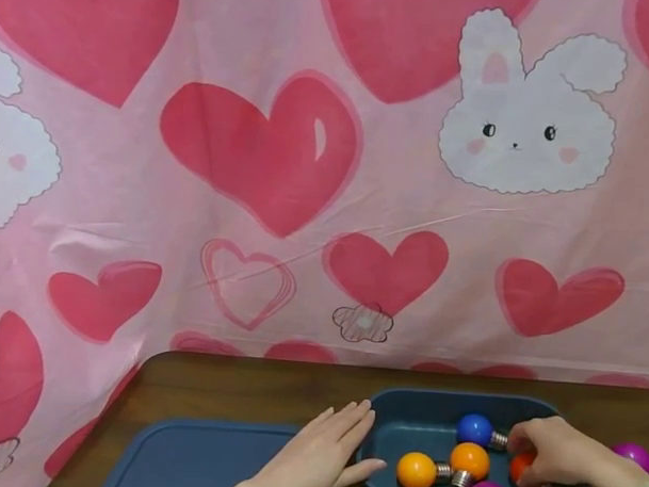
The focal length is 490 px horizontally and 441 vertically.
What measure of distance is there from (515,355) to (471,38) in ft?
1.51

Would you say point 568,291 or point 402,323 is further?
point 402,323

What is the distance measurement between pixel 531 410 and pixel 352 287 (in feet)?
0.93

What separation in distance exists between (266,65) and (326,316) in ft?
1.23

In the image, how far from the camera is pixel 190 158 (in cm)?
58.7

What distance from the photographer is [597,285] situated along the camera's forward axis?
1.922ft

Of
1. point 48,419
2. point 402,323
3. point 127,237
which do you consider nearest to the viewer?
point 48,419

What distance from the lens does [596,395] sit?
67.5cm

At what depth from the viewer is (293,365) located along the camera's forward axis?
0.80 metres

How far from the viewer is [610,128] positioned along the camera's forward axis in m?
0.48

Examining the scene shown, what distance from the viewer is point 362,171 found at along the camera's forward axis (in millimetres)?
562

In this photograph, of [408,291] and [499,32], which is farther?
[408,291]

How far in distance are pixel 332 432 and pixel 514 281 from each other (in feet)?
0.97

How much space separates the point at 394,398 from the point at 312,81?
456mm

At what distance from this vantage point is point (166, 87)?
1.704 feet

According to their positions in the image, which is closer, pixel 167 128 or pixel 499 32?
pixel 499 32

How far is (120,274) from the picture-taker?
2.128ft

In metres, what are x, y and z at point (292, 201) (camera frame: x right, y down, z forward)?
(-0.037, -0.057, 0.602)

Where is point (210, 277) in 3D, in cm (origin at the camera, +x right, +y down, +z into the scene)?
(-16.1, 5.5, 71.7)

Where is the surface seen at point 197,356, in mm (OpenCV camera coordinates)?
(-210, 209, 834)

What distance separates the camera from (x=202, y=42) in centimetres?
50.8

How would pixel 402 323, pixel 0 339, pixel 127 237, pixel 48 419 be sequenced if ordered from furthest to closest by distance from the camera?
pixel 402 323
pixel 127 237
pixel 48 419
pixel 0 339

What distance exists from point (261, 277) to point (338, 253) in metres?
0.12
